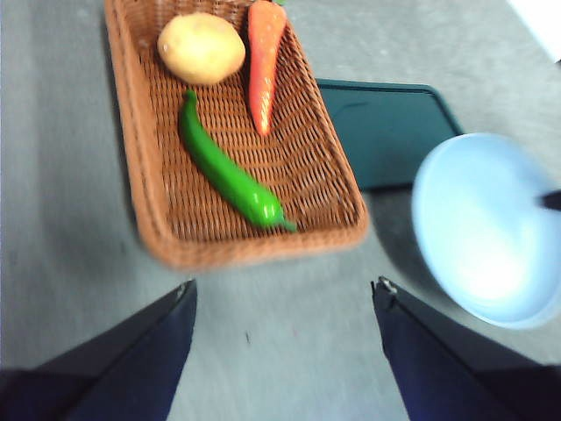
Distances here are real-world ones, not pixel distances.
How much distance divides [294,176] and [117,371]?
1.073 feet

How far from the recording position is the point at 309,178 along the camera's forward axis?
388mm

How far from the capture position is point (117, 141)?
360 mm

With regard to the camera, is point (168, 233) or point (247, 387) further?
point (247, 387)

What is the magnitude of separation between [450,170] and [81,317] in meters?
0.361

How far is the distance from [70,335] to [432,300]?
334 millimetres

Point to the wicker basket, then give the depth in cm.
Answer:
(132, 131), 31.2 cm

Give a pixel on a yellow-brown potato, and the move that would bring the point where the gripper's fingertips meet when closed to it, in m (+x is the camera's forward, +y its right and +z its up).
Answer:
[202, 48], offset (0.237, -0.078, 0.177)

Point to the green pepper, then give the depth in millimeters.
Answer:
[229,167], 353 millimeters

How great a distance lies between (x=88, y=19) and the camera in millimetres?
411

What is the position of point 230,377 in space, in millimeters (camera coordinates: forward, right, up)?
(307, -43, -128)

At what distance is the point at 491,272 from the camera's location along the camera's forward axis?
1.365 ft

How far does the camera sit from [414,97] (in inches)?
22.86

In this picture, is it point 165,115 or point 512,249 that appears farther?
point 512,249

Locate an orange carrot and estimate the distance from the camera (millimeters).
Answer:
(266, 61), 409 millimeters

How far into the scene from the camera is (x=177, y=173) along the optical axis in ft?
1.183

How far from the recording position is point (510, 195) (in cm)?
43.7

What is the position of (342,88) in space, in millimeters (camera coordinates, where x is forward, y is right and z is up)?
(522, 72, 161)

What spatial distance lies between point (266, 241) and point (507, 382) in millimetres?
244

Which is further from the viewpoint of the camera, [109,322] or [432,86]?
[432,86]

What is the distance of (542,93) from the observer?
77.1 cm
